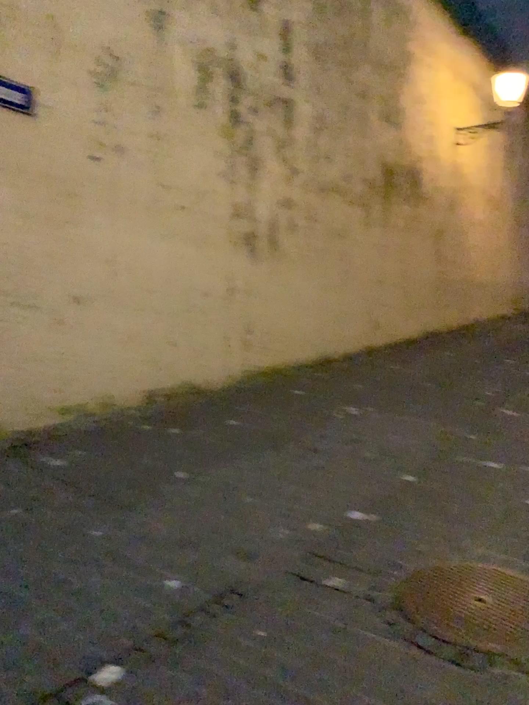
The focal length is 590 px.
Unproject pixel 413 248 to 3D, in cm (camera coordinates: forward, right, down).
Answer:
(432, 110, -71)

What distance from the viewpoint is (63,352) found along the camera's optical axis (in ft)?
15.5

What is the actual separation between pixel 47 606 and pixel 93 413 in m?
2.59

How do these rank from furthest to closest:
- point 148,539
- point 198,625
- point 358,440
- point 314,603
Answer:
point 358,440 > point 148,539 > point 314,603 > point 198,625

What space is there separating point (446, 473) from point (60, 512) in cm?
262

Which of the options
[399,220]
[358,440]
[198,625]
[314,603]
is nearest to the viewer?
[198,625]

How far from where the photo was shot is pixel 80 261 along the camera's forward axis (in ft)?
15.7

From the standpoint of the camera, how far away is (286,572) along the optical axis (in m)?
2.83

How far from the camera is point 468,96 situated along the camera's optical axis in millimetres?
4312

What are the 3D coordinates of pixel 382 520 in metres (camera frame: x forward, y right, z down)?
(3.44, 0.70, 1.03)

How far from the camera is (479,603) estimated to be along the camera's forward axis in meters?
2.61

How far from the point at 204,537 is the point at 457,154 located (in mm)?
3018

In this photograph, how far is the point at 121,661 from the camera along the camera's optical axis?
6.95ft

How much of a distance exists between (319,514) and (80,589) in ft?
4.79

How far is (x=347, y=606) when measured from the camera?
100 inches

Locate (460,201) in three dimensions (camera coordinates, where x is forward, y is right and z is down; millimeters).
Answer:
(3869, 1295, -947)

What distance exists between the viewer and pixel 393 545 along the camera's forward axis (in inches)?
123

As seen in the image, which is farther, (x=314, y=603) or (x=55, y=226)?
(x=55, y=226)

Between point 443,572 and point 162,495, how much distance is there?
1.71 meters

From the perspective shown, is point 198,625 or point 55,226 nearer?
point 198,625

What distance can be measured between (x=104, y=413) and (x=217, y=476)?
4.78 ft

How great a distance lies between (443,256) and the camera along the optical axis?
150 inches

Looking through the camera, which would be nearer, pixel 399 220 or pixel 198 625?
pixel 198 625
